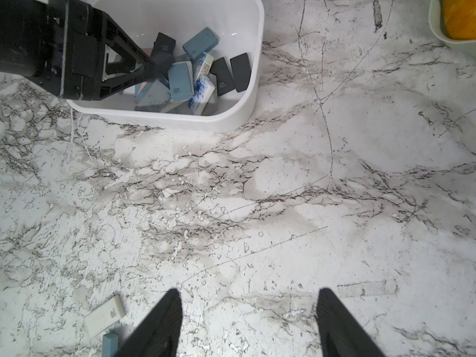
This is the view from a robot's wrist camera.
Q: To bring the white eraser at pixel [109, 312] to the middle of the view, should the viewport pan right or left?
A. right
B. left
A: B. left
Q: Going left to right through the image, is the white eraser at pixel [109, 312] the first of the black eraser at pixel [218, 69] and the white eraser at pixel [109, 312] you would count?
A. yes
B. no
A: A. yes
